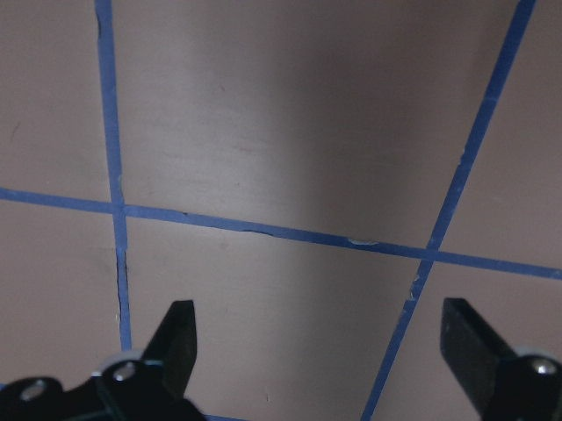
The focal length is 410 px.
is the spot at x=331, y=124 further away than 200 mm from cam Yes
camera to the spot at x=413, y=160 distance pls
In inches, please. 10.9 in
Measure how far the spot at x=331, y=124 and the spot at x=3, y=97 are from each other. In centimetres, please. 21.7 cm
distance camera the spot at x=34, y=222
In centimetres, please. 31.6 cm
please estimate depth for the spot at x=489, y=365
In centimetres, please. 10.9 cm
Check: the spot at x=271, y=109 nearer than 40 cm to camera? Yes
